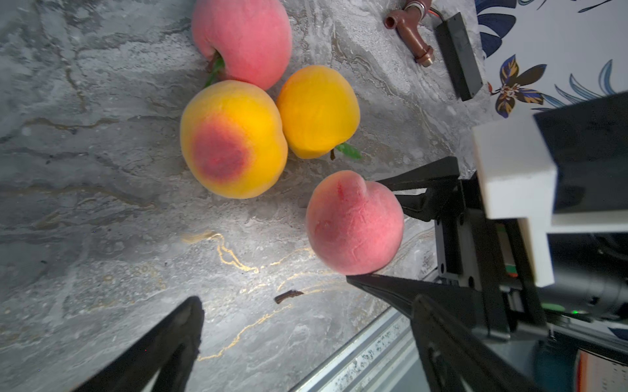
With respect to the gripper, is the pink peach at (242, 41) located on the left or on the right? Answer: Left
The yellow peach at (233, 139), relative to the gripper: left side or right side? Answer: Left
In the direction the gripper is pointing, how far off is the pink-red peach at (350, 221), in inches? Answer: Approx. 2.4in
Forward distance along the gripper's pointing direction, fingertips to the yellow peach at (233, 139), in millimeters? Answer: Approx. 73mm
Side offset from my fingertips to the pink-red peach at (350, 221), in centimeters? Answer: Right by 2.9cm
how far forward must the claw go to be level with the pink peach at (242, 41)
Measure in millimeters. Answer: Approx. 117mm
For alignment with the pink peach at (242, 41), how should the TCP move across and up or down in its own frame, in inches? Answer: Left by 1.8in, up by 4.0in
